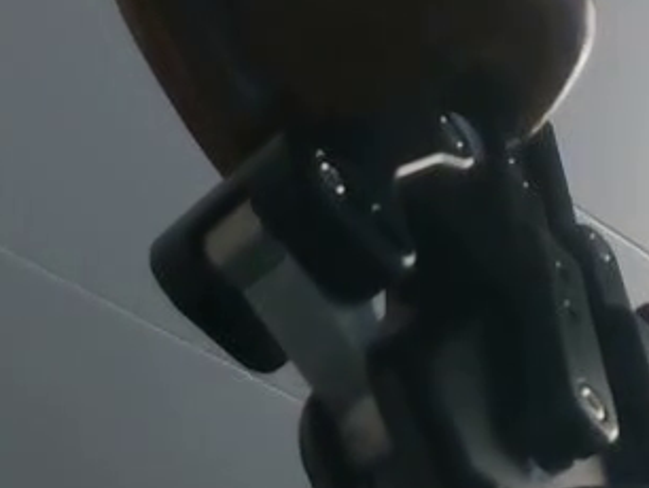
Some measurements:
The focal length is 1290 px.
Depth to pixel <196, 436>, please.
65.9 in

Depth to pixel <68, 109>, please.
56.4 in

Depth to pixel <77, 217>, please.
58.9 in

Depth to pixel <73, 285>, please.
60.6 in

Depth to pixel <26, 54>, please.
54.9 in

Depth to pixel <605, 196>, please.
61.9 in

